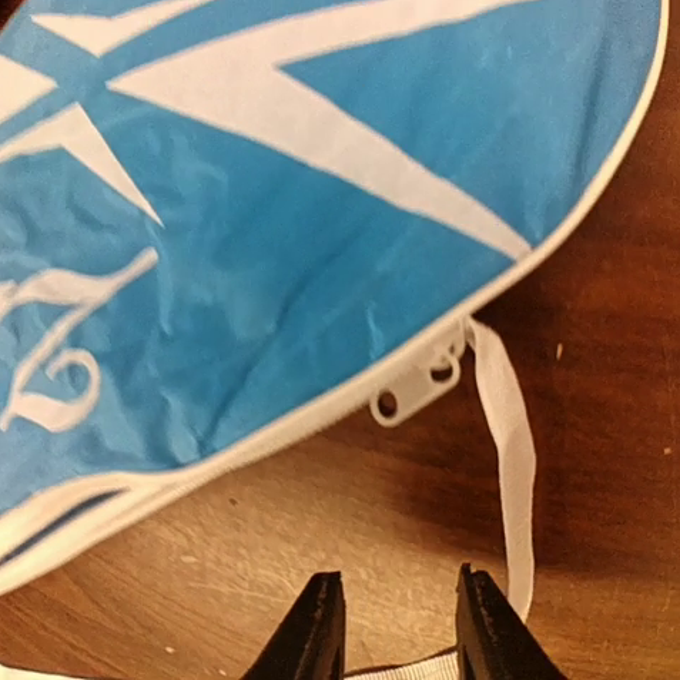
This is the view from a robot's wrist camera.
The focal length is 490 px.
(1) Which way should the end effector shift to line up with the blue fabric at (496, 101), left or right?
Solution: right
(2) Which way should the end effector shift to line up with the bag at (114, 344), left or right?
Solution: left
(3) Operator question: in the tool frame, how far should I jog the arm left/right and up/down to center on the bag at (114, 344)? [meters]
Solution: left by 0.075 / up by 0.039
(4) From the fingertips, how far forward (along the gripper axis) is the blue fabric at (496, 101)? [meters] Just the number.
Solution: 0.055
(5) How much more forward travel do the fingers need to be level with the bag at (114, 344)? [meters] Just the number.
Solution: 0.041
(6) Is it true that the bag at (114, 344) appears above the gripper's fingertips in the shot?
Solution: yes
